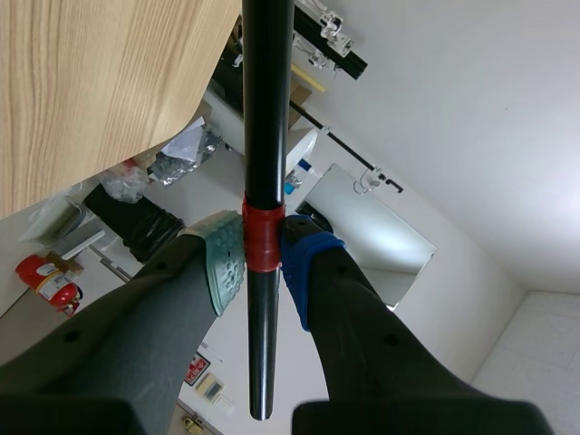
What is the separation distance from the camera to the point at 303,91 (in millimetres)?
2311

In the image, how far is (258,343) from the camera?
14.1 cm

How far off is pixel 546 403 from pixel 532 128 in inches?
56.60

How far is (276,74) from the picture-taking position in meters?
0.093

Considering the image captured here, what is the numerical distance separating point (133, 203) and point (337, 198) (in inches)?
50.88

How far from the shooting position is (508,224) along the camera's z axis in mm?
2014

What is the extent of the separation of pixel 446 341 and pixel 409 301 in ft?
1.209

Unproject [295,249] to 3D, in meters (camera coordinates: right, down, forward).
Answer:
(0.000, 0.010, 0.104)

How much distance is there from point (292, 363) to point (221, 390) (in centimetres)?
48.4

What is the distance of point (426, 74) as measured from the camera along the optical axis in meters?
1.543

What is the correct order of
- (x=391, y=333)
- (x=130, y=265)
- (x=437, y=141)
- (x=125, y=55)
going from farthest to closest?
(x=130, y=265) → (x=437, y=141) → (x=125, y=55) → (x=391, y=333)

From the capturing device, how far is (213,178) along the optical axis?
8.013 feet

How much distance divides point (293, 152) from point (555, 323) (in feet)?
6.111

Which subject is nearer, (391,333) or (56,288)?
(391,333)

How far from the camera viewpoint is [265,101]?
0.096m

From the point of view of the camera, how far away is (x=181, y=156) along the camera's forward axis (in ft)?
6.286

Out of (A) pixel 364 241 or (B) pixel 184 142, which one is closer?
(B) pixel 184 142

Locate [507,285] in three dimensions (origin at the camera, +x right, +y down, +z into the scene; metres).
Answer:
(1.483, 0.486, 2.452)

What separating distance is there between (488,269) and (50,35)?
274.0 cm

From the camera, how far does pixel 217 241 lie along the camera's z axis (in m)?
0.107

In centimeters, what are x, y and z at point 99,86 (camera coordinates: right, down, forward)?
(-15.3, -10.0, 27.3)

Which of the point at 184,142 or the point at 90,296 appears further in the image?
the point at 90,296

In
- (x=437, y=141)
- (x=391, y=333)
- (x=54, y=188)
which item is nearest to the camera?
(x=391, y=333)
